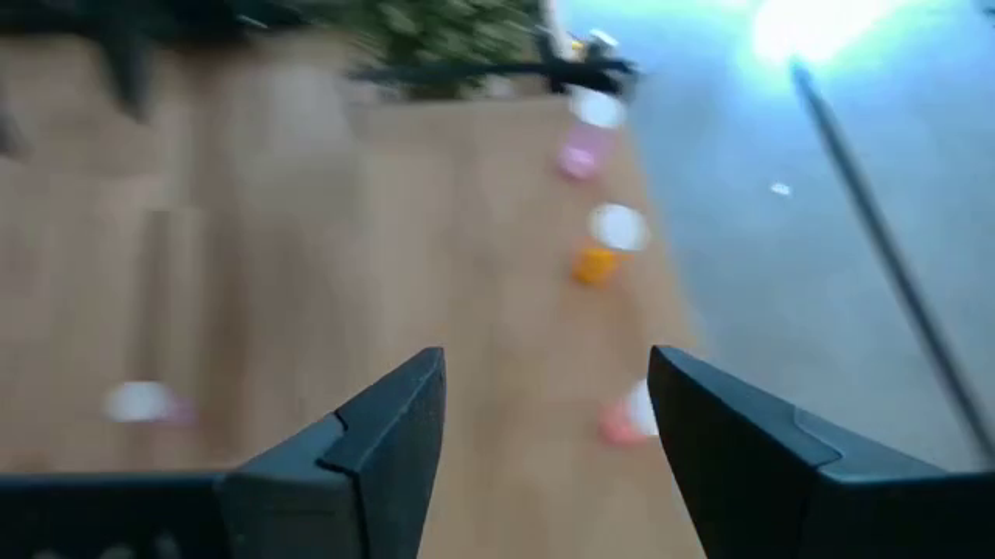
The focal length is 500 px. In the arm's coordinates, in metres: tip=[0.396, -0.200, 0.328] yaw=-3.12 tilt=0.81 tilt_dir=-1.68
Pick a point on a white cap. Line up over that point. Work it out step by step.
White cap: pixel (616, 224)
Spot straight below the gripper: (483, 458)
Error right in the picture ~ 0.063 m
Error up in the picture ~ 0.113 m
Picture right, in the arm's axes = (cos(yaw), sin(yaw)) = (cos(-3.12), sin(-3.12)) = (-1.000, -0.022)
Picture up, in the arm's axes = (-sin(yaw), cos(yaw)) = (0.022, -1.000)
Move = error right * picture right + error up * picture up = 0.063 * (-1.000, -0.022) + 0.113 * (0.022, -1.000) = (-0.061, -0.114) m
New position = tip + move = (0.396, -0.200) + (-0.061, -0.114) = (0.335, -0.314) m
Distance to move = sqrt((-0.061)**2 + (-0.114)**2) = 0.129 m
Lined up to begin with (within 0.02 m)? 0.129 >= 0.02, so no
